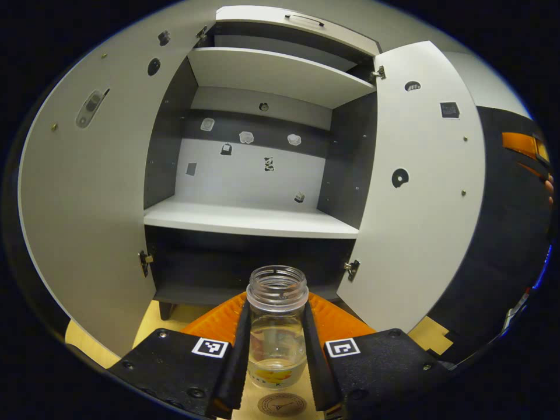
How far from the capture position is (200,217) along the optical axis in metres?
0.349

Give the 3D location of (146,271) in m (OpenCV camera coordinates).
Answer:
(-0.252, 0.131, 0.269)

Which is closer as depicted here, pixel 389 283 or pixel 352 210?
pixel 389 283

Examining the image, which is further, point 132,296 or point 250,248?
point 250,248

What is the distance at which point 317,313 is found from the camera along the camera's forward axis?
108 millimetres

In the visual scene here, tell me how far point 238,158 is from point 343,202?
0.344 m

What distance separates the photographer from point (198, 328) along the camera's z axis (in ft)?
0.265

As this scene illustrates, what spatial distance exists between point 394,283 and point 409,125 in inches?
13.22

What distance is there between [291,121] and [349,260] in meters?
0.500

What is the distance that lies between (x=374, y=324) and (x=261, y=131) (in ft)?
2.117

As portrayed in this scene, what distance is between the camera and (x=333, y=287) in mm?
433

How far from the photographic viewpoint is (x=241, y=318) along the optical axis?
3.91 inches

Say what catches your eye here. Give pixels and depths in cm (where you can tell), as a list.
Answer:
- cabinet (249, 218): 40.1 cm
- round coaster (281, 403)

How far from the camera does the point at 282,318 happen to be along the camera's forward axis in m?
0.105

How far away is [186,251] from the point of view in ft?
1.654

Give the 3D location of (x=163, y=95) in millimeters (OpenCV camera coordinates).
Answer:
(-202, -229, 217)

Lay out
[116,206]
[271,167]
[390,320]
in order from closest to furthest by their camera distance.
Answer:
[116,206] → [390,320] → [271,167]

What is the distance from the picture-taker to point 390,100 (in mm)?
297
